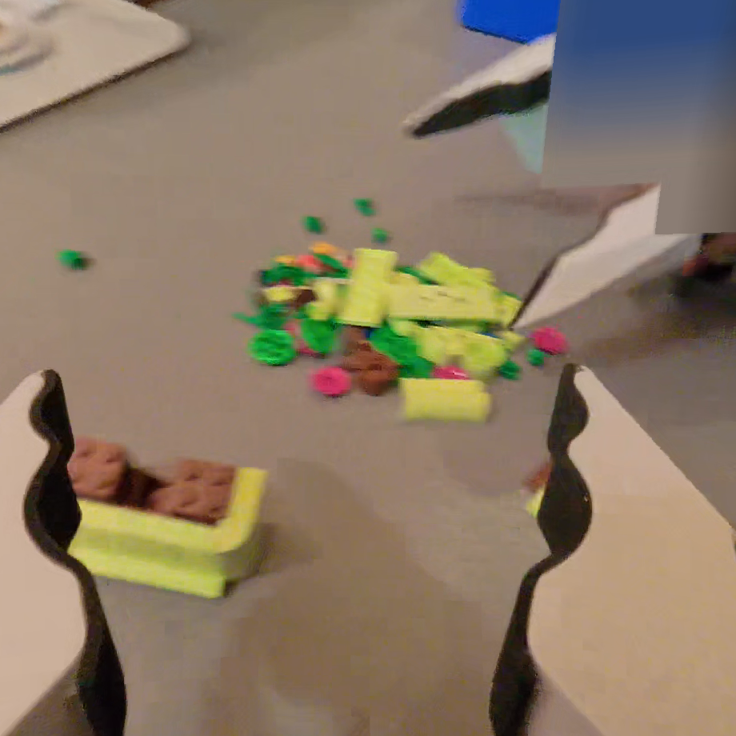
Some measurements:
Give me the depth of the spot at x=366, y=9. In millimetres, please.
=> approximately 523 mm
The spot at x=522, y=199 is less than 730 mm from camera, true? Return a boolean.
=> true
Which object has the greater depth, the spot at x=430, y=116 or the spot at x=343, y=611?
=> the spot at x=430, y=116
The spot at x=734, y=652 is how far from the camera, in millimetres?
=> approximately 73 mm
